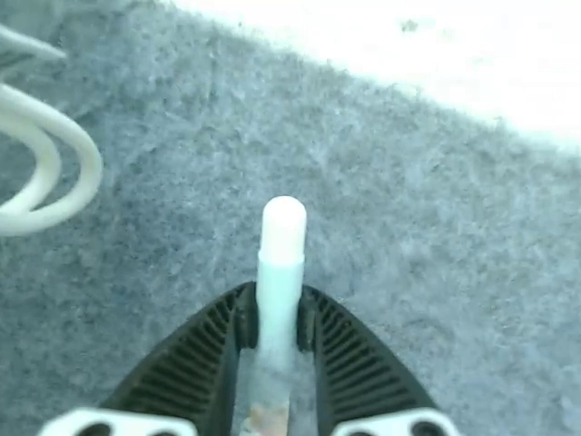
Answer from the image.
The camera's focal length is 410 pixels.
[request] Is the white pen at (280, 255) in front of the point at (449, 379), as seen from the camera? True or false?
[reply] true
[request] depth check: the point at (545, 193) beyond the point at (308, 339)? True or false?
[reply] true
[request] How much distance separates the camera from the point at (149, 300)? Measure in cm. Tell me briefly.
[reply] About 15.7 cm.
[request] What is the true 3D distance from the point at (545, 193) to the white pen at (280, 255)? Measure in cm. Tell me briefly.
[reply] Approximately 9.8 cm.
